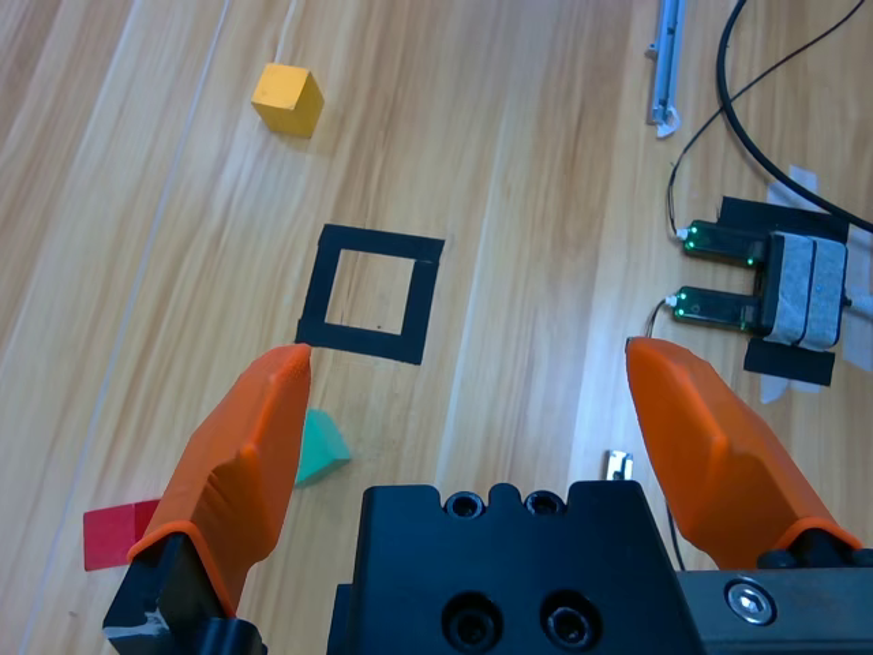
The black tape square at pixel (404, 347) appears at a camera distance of 41.1 centimeters.
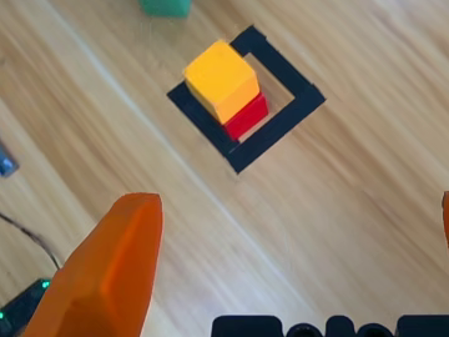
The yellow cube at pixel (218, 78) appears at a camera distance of 35.6 centimeters.
